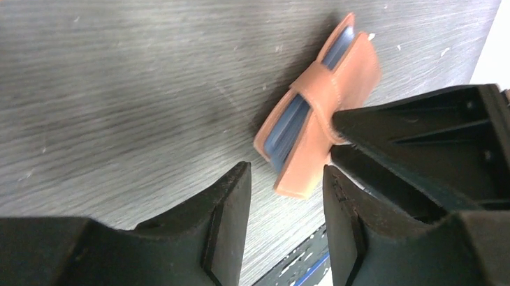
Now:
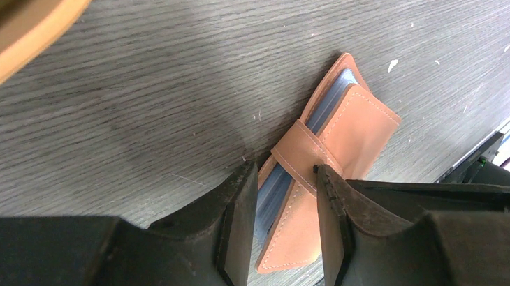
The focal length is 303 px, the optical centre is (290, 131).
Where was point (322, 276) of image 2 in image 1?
[301, 241]
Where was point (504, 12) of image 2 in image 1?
[442, 19]
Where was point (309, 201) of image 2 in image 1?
[316, 129]
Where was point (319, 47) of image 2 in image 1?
[326, 2]
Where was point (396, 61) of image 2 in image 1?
[373, 35]
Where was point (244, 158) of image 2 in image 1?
[266, 86]
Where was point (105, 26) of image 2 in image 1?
out of view
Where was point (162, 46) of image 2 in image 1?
out of view
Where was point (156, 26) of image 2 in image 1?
out of view
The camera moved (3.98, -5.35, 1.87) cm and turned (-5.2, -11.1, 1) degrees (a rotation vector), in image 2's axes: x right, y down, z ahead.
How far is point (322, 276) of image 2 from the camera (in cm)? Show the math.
Same point in image 1: (301, 241)
Lens distortion: small
Corrected for the turn = (301, 241) rotated by (5.2, 11.1, -1) degrees = (362, 212)
Disparity in y = 212 - 276 = -64 px
Pixels from centre = 212 - 131 = 81 px
Depth = (focal length × move down - pixels from centre × move ahead) / disparity = (303 × (-5.35) - 81 × 1.87) / (-64) = (-1621.05 - 151.47) / (-64) = -1772.52 / (-64) = 27.7 cm
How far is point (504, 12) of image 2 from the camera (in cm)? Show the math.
Same point in image 1: (442, 19)
Lens distortion: small
Corrected for the turn = (442, 19) rotated by (5.2, 11.1, -1) degrees = (531, -35)
Disparity in y = -35 - 12 = -47 px
Pixels from centre = -35 - 131 = -166 px
Depth = (focal length × move down - pixels from centre × move ahead) / disparity = (303 × (-5.35) - (-166) × 1.87) / (-47) = (-1621.05 - (-310.42)) / (-47) = -1310.63 / (-47) = 27.9 cm
